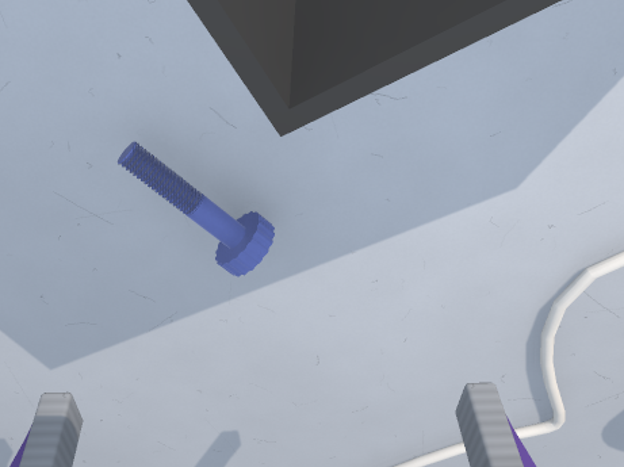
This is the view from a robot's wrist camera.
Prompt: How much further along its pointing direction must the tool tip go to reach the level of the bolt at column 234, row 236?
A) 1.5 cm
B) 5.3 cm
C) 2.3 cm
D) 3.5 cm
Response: B) 5.3 cm

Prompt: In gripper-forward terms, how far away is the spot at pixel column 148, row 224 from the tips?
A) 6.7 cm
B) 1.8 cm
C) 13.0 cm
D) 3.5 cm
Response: A) 6.7 cm

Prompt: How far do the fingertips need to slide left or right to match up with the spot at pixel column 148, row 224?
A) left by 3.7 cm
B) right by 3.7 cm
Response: A) left by 3.7 cm

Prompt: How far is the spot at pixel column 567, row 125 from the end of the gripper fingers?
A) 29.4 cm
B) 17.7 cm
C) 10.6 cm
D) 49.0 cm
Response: C) 10.6 cm

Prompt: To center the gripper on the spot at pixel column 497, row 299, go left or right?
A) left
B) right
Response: B) right

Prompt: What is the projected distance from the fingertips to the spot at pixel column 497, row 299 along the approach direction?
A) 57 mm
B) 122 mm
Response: A) 57 mm

